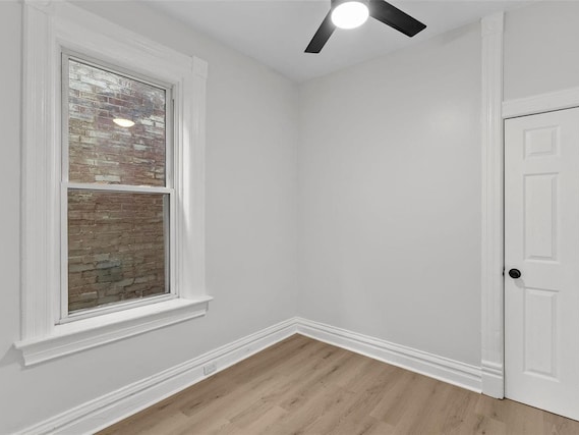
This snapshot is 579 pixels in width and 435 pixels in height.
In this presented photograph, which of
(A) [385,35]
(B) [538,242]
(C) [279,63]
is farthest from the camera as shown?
(C) [279,63]

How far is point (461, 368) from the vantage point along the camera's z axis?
232 cm

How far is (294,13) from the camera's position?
221cm

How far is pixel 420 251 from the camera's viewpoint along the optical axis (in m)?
2.55

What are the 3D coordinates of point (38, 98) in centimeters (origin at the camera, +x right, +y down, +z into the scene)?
(-133, -63, 170)

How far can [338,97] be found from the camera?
10.0 ft

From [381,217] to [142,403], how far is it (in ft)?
7.46

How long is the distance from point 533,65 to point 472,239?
123cm

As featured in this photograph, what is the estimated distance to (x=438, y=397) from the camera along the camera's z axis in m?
2.17

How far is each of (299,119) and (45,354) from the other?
285 centimetres

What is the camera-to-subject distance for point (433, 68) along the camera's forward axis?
247 cm

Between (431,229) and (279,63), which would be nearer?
(431,229)

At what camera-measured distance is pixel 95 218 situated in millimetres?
2039

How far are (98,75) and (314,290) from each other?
256 cm

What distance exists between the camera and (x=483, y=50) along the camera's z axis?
87.0 inches

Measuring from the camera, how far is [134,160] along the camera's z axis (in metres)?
2.23

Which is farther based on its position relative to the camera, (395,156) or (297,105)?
(297,105)

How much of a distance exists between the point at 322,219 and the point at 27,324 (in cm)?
235

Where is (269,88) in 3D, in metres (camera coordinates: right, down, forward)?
(-0.19, -1.26, 3.07)

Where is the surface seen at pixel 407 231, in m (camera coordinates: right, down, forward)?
(1.00, 0.12, 2.62)

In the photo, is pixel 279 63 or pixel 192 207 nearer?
pixel 192 207

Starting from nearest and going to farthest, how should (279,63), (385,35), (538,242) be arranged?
(538,242) → (385,35) → (279,63)

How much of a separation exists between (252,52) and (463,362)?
3065 mm
